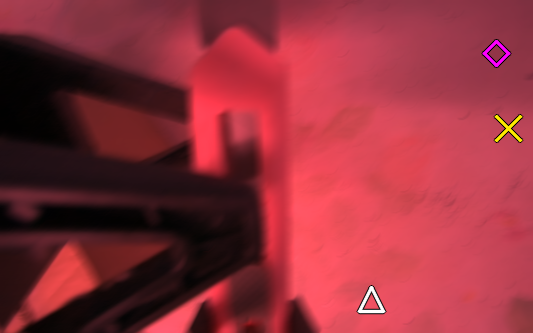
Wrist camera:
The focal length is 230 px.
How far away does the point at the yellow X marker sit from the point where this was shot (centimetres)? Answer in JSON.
{"result_cm": 21.8}
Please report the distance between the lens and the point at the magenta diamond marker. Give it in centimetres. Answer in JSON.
{"result_cm": 21.8}
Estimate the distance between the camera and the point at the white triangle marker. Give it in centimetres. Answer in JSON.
{"result_cm": 25.0}
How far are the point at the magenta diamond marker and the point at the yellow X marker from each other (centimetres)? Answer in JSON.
{"result_cm": 6.0}
